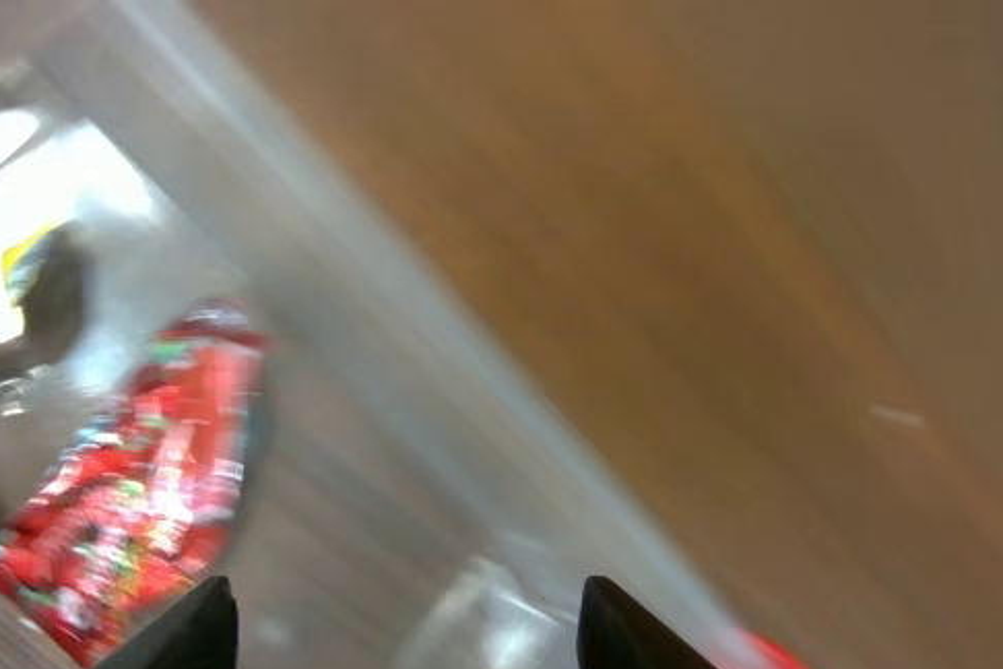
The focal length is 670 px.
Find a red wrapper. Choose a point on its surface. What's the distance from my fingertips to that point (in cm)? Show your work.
Where the fingertips would meet: at (406, 611), depth ≈ 9.5 cm
Red wrapper: at (112, 539), depth ≈ 20.4 cm
Forward = object depth − fingertip depth = 20.4 − 9.5 = 10.9 cm
Right of the fingertips ≈ -9.1 cm
Down from the fingertips ≈ 1.7 cm
Distance = √(forward² + right² + down²) = √(10.9² + (-9.1)² + 1.7²) = 14.3 cm
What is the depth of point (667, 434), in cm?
29.2
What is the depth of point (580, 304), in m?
0.282
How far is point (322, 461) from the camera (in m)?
0.242
